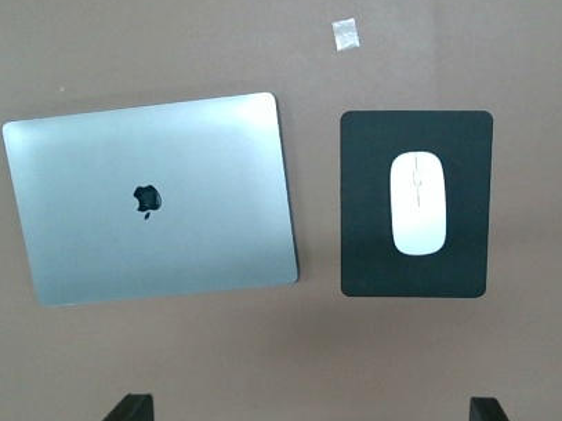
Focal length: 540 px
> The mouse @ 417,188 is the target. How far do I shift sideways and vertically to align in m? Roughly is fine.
right by 0.09 m and up by 0.05 m
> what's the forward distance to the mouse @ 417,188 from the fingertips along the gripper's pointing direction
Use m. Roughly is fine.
0.43 m
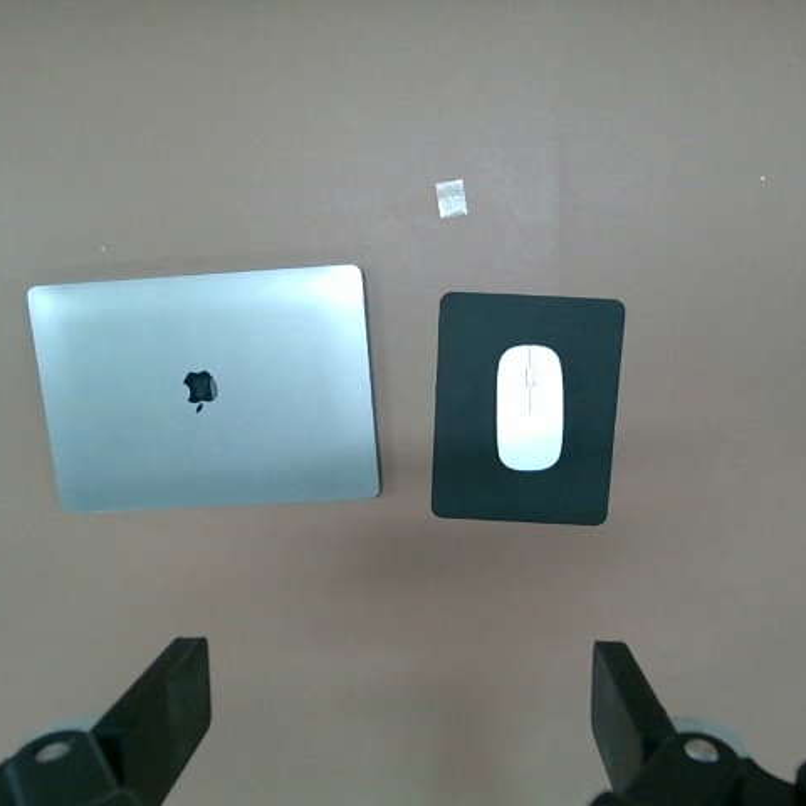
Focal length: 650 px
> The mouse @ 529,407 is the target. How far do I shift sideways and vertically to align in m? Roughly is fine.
right by 0.09 m and up by 0.03 m
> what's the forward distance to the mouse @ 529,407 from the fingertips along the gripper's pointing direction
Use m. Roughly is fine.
0.43 m
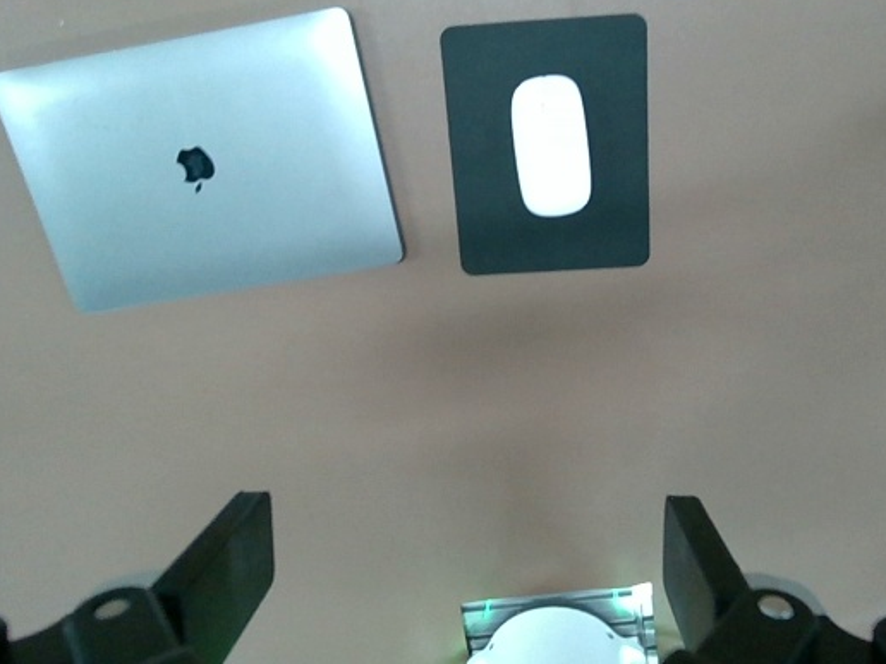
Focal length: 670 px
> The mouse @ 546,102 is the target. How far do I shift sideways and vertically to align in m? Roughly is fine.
right by 0.04 m and up by 0.16 m
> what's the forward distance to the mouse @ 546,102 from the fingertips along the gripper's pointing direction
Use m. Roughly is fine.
0.39 m
